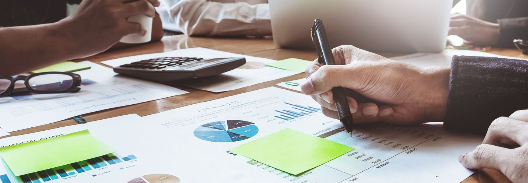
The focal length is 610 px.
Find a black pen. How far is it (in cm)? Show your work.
Location: (329, 60)
Edge pixels: (314, 20), (351, 135)
Size in pixels = sqrt((351 - 314)^2 + (135 - 20)^2) = 121 px
Physical size: about 11.6 cm
Depth = focal length * physical size / size in pixels = 610 * 11.6 / 121 = 58.5 cm
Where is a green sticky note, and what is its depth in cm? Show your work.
Location: (291, 150)
Edge pixels: (230, 149), (351, 149)
Size in pixels = 351 - 230 = 121 px
Physical size: about 10.0 cm
Depth = focal length * physical size / size in pixels = 610 * 10.0 / 121 = 50.4 cm
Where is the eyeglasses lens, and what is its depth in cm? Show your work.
Location: (51, 82)
Edge pixels: (28, 82), (73, 82)
Size in pixels = 73 - 28 = 45 px
Physical size: about 5.3 cm
Depth = focal length * physical size / size in pixels = 610 * 5.3 / 45 = 71.8 cm
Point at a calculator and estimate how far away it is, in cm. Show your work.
Location: (178, 68)
Edge pixels: (113, 71), (244, 63)
Size in pixels = sqrt((244 - 113)^2 + (71 - 63)^2) = 131 px
Physical size: about 15.6 cm
Depth = focal length * physical size / size in pixels = 610 * 15.6 / 131 = 72.6 cm
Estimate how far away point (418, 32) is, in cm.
84.9
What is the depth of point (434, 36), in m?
0.85
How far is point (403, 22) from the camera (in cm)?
84.1
